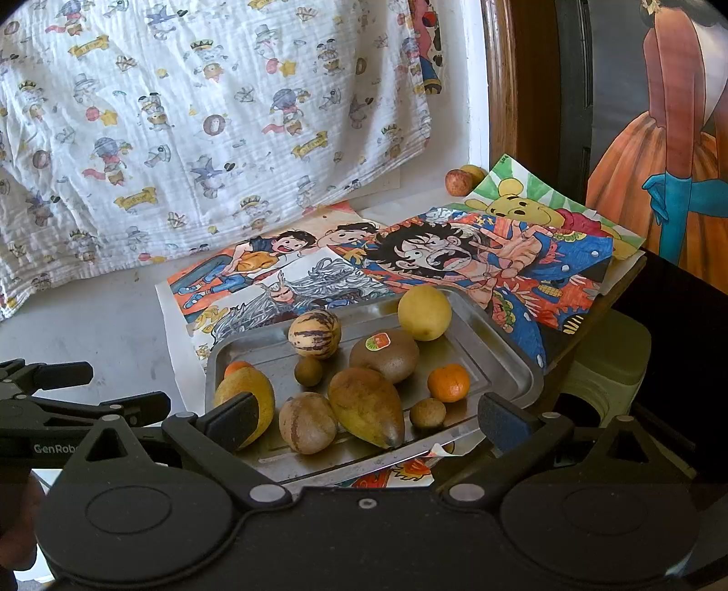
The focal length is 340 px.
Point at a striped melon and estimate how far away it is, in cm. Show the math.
Position in the image: (314, 333)
Edge pixels: (289, 329), (340, 337)
Apparent size = sqrt((340 - 289)^2 + (337 - 329)^2) = 52 px
Real size: about 5.2 cm
Depth = focal length * real size / apparent size = 340 * 5.2 / 52 = 34.0 cm
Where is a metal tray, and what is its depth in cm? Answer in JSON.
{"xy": [473, 341], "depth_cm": 35.0}
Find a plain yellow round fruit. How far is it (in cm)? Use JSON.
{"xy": [478, 175], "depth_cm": 73.7}
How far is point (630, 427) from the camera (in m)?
0.069
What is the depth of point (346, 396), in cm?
25.3
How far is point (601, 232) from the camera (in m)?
0.538
